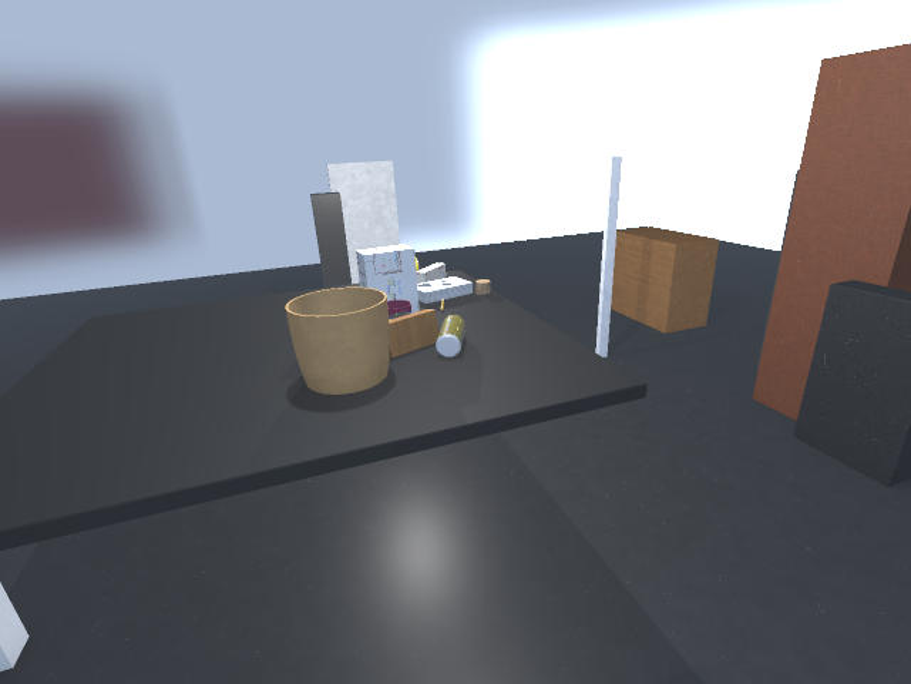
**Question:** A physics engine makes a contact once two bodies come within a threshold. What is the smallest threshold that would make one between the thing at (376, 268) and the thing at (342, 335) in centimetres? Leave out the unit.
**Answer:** 23.3

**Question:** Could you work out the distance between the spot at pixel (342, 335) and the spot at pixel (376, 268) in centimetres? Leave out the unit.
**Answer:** 42.8

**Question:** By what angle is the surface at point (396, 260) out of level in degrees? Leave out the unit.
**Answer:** 90

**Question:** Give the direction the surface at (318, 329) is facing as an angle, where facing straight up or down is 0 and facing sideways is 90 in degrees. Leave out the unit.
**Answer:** 89

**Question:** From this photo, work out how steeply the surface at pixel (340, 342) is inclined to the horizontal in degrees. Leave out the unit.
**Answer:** 88

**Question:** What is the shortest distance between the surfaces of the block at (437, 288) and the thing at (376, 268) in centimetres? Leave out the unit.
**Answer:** 4.3

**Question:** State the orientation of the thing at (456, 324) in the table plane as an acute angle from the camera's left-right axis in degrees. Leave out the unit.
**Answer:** 84

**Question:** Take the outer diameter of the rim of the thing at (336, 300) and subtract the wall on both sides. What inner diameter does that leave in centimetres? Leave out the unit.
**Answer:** 17.7

